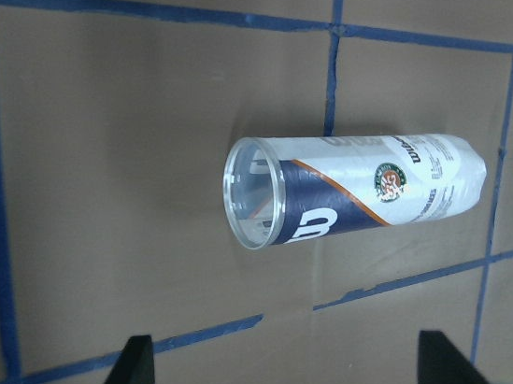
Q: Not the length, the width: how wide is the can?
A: 67 millimeters
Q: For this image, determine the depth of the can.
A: 266 millimeters
